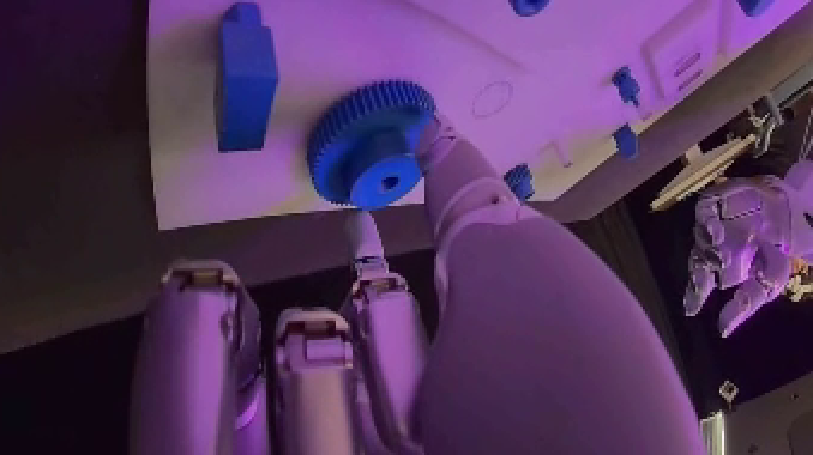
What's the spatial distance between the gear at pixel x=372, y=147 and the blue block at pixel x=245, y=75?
63 millimeters.
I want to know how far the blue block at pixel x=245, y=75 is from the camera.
57 millimeters.
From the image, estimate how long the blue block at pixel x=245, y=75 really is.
31 millimeters.
